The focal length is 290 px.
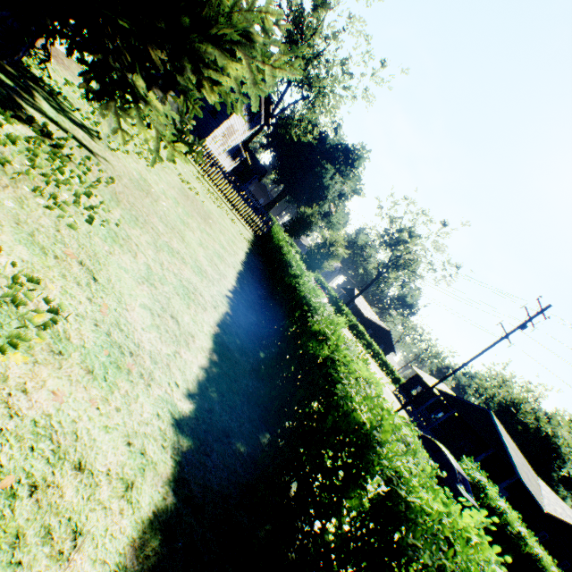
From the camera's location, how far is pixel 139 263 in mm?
4598

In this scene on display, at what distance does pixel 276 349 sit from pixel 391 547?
3.40 m

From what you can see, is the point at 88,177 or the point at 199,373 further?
the point at 88,177

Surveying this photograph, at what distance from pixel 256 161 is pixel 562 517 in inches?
2301

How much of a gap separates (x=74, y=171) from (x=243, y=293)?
497 cm

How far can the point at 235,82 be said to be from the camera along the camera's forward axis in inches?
208

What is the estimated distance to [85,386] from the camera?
242 cm

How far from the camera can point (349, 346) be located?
5.54 m

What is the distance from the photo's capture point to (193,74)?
5.24 metres

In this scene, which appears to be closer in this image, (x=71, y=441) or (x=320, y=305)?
(x=71, y=441)

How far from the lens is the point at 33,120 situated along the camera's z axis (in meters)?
4.66

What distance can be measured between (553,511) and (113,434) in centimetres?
3550

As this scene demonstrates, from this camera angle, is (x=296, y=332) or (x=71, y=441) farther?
(x=296, y=332)

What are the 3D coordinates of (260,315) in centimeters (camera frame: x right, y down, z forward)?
(-77, 88, 864)

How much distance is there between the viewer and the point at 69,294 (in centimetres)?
295

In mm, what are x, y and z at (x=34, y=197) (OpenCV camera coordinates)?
(-3075, -1076, 3496)

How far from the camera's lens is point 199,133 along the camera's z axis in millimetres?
24031

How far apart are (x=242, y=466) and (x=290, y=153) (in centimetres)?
5904

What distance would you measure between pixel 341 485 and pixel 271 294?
6.96 meters

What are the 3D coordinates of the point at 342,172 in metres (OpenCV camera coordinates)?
(12.82, -25.55, 64.62)

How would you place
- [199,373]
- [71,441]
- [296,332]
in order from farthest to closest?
[296,332], [199,373], [71,441]

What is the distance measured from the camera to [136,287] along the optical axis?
13.3 ft

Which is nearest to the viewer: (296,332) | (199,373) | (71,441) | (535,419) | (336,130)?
(71,441)
